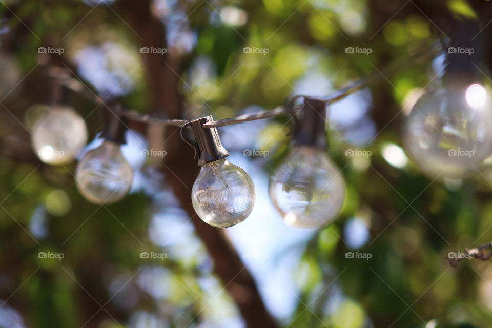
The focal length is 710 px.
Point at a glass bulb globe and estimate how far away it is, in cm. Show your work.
Pixel: (307, 188)
Edges: (303, 146), (310, 227)
Size in pixels = sqrt((310 - 303)^2 + (227 - 146)^2) = 81 px
Real size ≈ 4.3 cm
Depth = focal length * real size / size in pixels = 710 * 4.3 / 81 = 37.7 cm
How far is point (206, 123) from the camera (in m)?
0.333
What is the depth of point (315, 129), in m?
0.362
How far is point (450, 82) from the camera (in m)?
0.356
